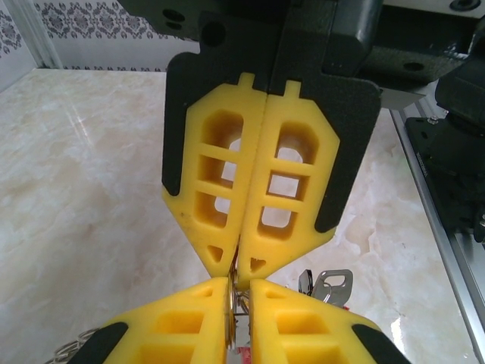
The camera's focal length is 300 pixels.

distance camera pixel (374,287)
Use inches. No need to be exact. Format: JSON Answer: {"answer_in": 10}
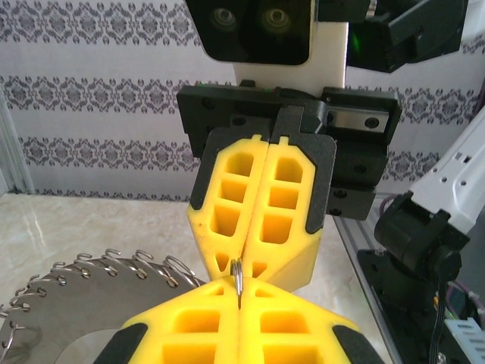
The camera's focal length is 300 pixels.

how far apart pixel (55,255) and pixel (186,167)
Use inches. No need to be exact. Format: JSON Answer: {"answer_in": 12}
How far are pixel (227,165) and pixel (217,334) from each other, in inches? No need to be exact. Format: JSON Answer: {"answer_in": 3}
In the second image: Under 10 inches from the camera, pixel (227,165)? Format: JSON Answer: {"answer": true}
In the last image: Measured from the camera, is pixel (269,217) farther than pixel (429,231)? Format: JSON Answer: {"answer": false}
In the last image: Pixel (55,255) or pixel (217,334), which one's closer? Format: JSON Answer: {"answer": "pixel (217,334)"}
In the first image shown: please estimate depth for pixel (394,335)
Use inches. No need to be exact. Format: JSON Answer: {"answer_in": 9}
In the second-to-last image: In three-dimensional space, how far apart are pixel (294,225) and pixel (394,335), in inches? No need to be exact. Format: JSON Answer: {"answer_in": 8}
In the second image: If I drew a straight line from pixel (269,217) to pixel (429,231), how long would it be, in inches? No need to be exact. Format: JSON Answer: {"answer_in": 11}
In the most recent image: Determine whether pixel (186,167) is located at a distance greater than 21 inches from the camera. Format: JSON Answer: {"answer": true}
